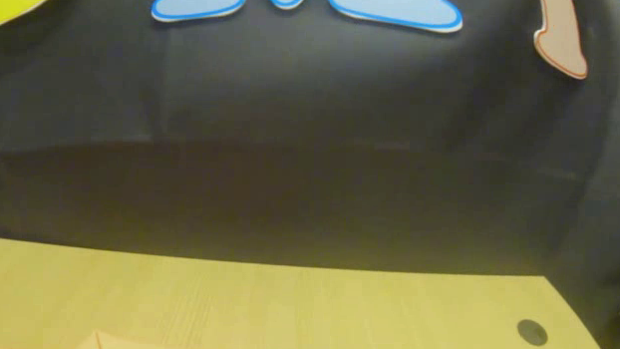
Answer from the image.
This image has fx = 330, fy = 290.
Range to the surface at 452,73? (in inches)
Approximately 13.6 in.
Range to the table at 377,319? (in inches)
Approximately 12.3 in.
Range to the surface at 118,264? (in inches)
Approximately 13.5 in.
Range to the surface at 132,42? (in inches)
Approximately 12.2 in.
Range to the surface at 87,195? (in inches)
Approximately 13.6 in.
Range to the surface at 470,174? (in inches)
Approximately 15.1 in.
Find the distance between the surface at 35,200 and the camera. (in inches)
Approximately 13.2 in.
